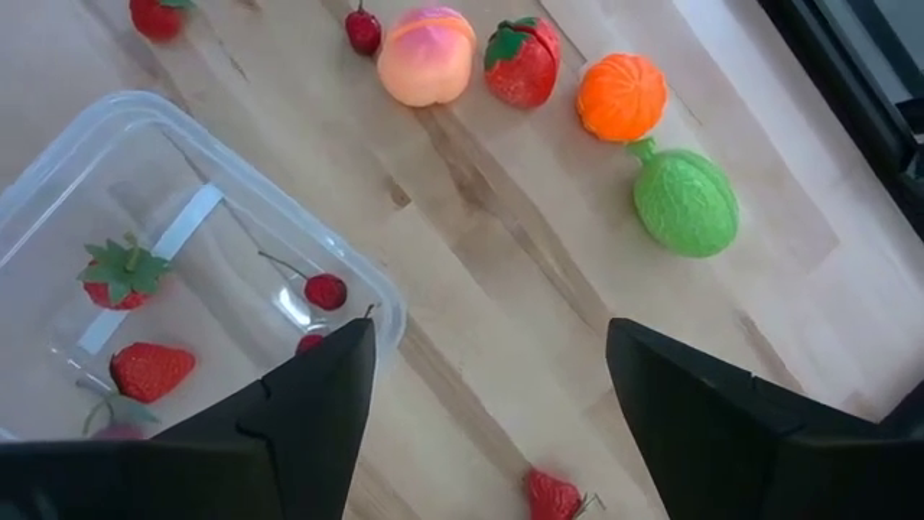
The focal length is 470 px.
you're the gripper. is the strawberry at (120, 276) less than 36 cm from your fingertips? Yes or no?
yes
If you want to line up with the bright green oval fruit at (685, 195), is it a left or a right move?
right
